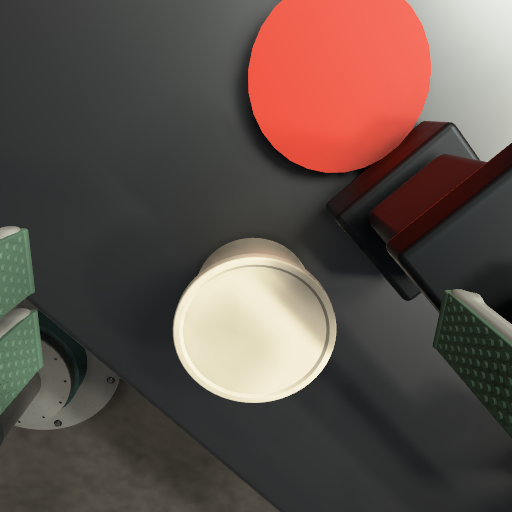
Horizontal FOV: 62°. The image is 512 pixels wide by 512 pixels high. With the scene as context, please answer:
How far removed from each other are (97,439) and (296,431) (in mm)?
1342

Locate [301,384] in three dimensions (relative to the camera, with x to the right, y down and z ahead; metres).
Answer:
(0.033, 0.094, 0.310)

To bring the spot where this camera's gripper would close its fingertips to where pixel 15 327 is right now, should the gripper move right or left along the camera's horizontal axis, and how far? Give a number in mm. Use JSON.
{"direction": "left", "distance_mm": 83}

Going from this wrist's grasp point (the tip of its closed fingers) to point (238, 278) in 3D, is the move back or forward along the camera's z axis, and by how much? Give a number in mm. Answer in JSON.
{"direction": "forward", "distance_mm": 110}

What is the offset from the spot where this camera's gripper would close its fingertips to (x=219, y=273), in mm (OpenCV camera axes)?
(-18, -10, 107)

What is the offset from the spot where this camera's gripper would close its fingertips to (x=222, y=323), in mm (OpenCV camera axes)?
(-17, 25, 120)

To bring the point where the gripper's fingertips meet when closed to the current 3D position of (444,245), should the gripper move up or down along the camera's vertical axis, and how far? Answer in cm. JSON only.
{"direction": "up", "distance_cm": 2.7}

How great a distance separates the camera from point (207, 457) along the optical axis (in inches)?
61.14

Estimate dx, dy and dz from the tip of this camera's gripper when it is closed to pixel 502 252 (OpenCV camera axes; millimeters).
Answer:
(120, -24, 22)

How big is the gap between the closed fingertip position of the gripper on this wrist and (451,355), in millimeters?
85

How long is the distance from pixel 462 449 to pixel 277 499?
195 millimetres

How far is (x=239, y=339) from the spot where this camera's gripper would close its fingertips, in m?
0.130

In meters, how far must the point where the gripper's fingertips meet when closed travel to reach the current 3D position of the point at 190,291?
0.116

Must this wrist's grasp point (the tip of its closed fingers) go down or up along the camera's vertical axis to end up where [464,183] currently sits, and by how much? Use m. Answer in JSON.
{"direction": "up", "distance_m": 0.057}

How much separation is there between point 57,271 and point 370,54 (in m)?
0.296

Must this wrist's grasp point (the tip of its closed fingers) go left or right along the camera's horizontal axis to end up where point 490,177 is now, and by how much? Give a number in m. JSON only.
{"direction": "right", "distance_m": 0.112}

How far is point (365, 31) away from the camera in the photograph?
29.2 cm

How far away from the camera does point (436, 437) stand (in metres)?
0.423

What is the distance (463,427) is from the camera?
42.0cm

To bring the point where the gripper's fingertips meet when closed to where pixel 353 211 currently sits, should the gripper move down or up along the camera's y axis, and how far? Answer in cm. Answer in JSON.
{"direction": "up", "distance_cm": 5.3}
